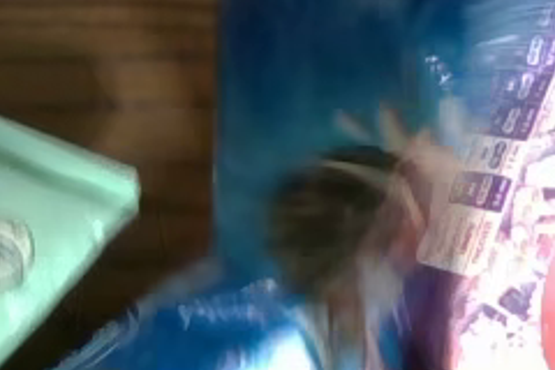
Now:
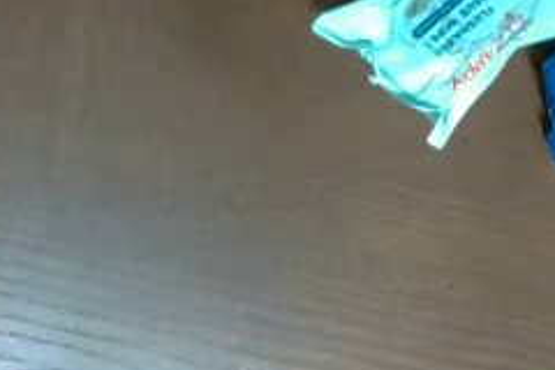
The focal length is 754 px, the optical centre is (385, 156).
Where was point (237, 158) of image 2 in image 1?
out of view
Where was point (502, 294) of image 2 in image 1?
out of view
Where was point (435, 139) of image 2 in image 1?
out of view
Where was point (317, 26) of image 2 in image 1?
out of view
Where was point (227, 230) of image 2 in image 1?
out of view
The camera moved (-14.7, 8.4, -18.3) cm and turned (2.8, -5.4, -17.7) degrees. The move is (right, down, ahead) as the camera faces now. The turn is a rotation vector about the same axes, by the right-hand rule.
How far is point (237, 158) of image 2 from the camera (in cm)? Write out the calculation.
Same point in image 1: out of view, so can't triangulate
Depth by eye ~ 33.1 cm
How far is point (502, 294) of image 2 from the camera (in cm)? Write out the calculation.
Same point in image 1: out of view, so can't triangulate
Depth by eye ~ 37.3 cm
